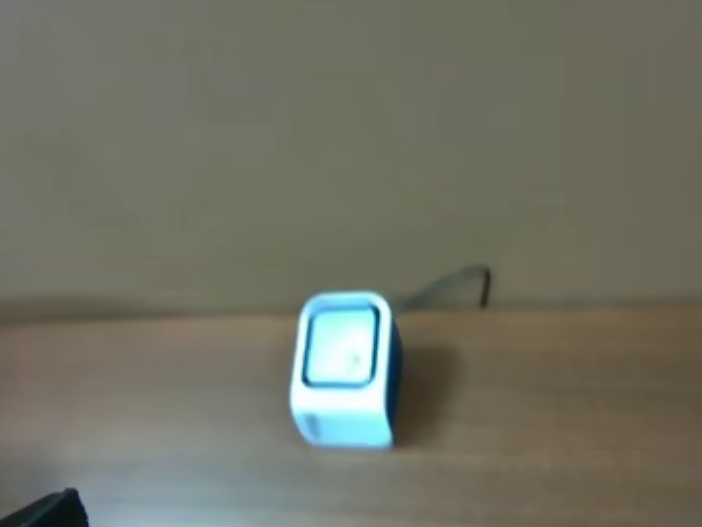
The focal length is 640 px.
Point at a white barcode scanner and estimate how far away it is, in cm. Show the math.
Pixel: (349, 351)
Opposite edges: (340, 447), (352, 292)
Size in the image = sqrt((352 - 340)^2 + (447 - 292)^2) = 155 px
Physical size: about 14.3 cm
Depth = focal length * physical size / size in the image = 640 * 14.3 / 155 = 59.0 cm
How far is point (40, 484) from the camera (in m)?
0.65
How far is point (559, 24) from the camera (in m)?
0.44
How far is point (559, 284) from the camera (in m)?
0.63
